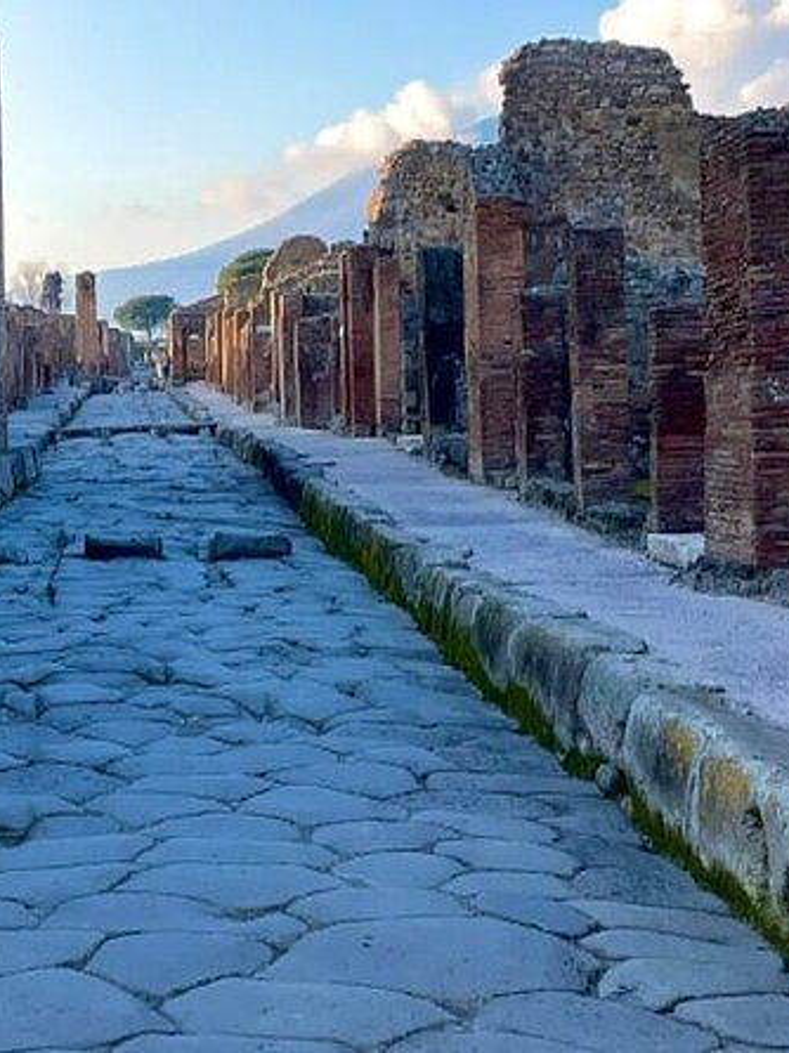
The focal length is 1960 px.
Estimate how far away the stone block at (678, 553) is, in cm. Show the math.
Edge pixels: (645, 551), (705, 551)
Real span ≈ 26.3 cm
Apparent span = 705 - 645 = 60 px
Distance = focal length * real span / apparent span = 1960 * 26.3 / 60 = 859.1 cm
